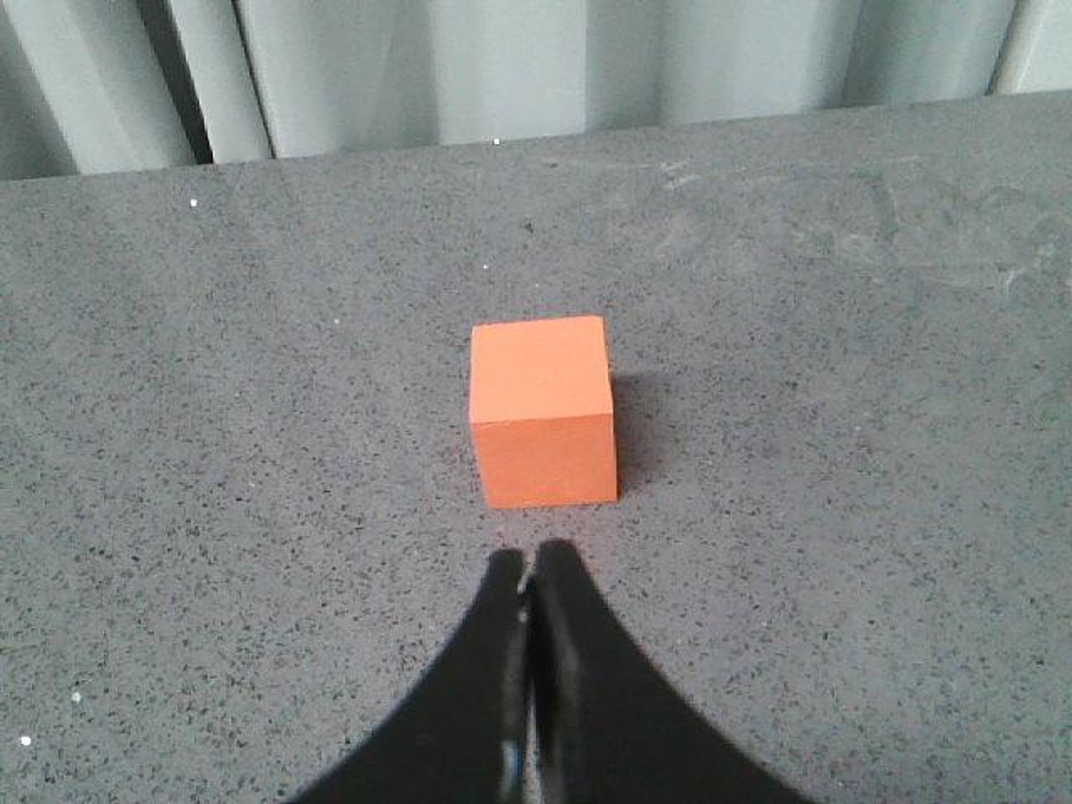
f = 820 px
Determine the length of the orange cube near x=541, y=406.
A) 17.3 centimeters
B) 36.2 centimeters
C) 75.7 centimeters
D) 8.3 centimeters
D)
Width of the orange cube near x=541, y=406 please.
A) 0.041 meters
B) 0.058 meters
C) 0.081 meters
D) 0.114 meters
B)
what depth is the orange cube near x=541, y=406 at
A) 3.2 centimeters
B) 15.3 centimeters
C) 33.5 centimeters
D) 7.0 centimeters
C)
